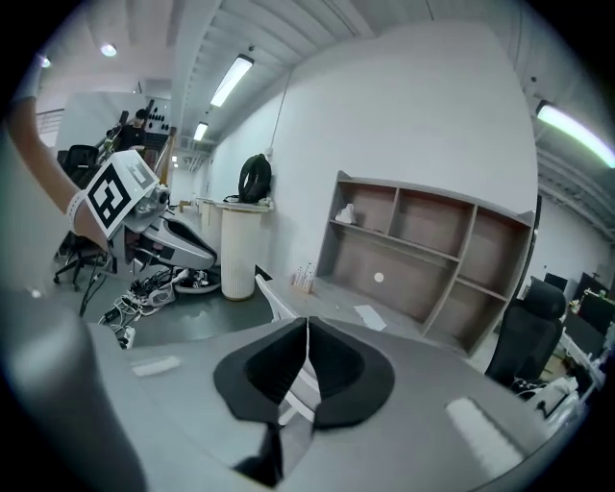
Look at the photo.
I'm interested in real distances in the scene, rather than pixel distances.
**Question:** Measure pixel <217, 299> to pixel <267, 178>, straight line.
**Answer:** About 1.157 meters

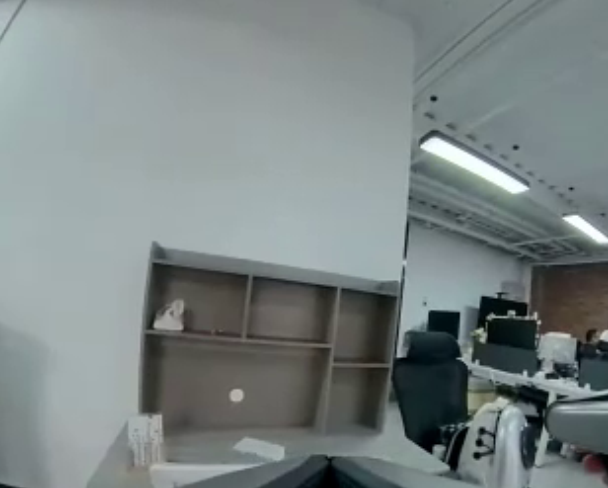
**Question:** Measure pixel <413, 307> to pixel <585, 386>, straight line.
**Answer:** About 2.692 meters

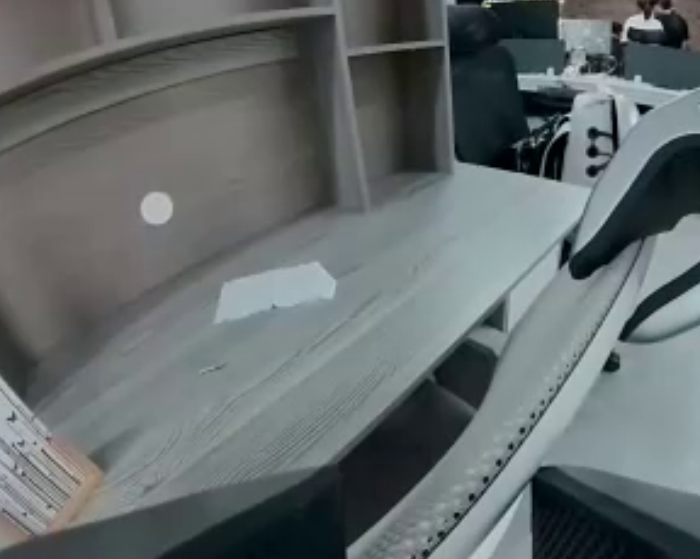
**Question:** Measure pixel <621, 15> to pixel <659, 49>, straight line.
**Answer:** About 3.588 meters

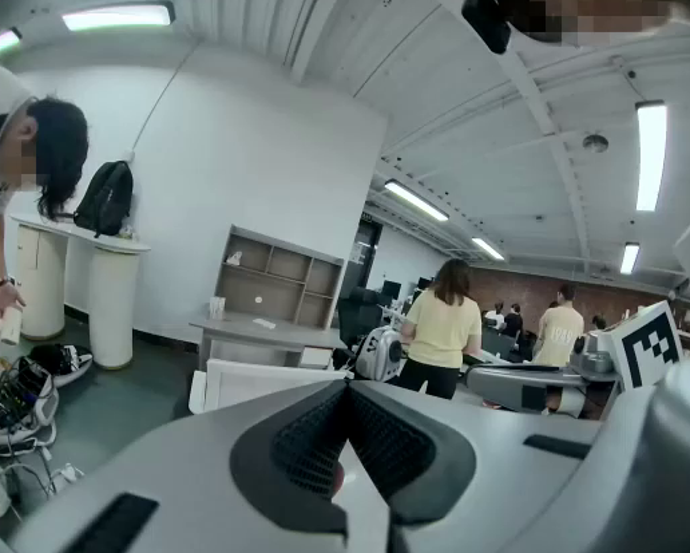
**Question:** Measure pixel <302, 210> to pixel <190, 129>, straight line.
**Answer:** About 1.099 meters

